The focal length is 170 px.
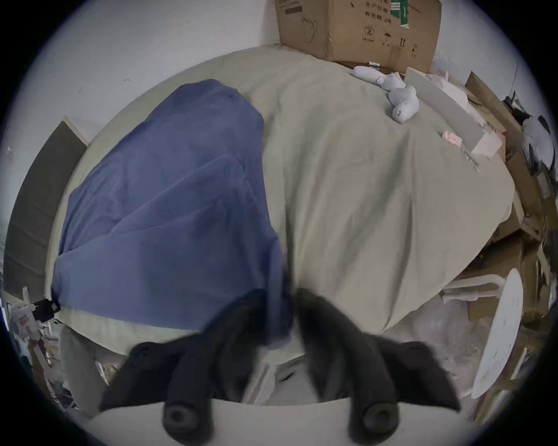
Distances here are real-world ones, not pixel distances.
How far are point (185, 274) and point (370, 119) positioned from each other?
0.324m

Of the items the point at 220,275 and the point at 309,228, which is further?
the point at 220,275

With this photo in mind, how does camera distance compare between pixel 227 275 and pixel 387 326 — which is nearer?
pixel 387 326

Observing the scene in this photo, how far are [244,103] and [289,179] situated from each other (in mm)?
241

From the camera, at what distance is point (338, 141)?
17.0cm

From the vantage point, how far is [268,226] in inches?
6.90

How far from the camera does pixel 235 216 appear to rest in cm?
18.7

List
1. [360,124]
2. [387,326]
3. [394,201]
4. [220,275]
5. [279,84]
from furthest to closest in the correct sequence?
[279,84] → [360,124] → [220,275] → [394,201] → [387,326]

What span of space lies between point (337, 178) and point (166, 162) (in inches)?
9.97

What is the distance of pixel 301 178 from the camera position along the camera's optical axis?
0.154 metres

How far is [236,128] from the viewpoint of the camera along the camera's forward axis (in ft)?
0.773

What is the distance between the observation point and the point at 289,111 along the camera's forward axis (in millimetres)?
204

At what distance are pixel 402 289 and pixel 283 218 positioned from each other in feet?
0.403

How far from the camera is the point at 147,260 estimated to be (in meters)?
0.163

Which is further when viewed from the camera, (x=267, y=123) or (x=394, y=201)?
(x=267, y=123)

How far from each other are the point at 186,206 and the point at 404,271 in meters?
0.249

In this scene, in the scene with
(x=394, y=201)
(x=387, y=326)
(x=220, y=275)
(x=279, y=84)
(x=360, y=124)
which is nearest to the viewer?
(x=387, y=326)

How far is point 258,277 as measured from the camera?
0.535 ft

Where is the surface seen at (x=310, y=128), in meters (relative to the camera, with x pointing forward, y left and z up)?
(0.183, -0.040, 0.119)

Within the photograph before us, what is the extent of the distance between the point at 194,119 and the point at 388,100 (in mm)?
390

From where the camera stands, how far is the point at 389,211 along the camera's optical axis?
13.2 centimetres

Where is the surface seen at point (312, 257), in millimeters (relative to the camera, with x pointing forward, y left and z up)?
(125, -26, -27)

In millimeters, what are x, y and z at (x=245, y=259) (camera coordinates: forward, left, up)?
(169, 35, -38)
